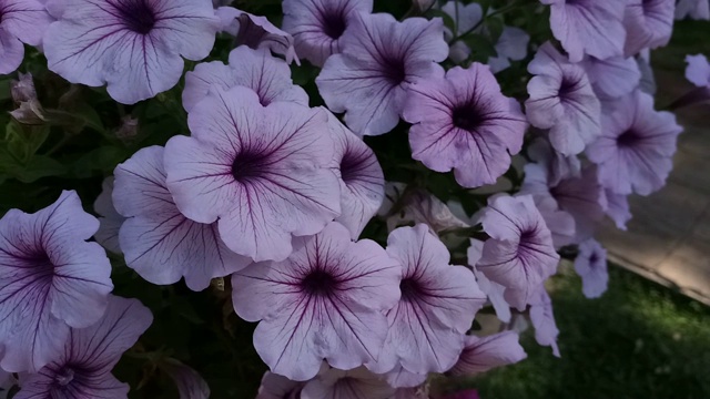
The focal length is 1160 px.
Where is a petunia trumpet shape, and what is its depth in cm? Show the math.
Pixel: (255, 173)
Edge pixels: (173, 137), (333, 217)
Span in pixels = sqrt((333 - 173)^2 + (217 - 137)^2) = 179 px
Physical span ≈ 7.0 cm
Distance from the camera = focal length * physical span / span in pixels = 1160 * 7.0 / 179 = 45.4 cm
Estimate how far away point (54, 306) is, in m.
0.45
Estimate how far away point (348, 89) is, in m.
0.53
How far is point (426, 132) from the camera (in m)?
0.51
